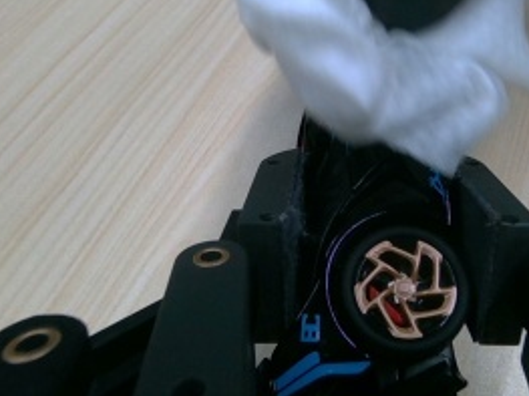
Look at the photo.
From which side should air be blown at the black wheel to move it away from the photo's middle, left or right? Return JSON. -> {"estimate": "left"}
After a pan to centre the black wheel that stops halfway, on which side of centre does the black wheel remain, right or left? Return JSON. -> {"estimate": "right"}
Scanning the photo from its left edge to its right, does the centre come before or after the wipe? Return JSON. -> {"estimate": "before"}
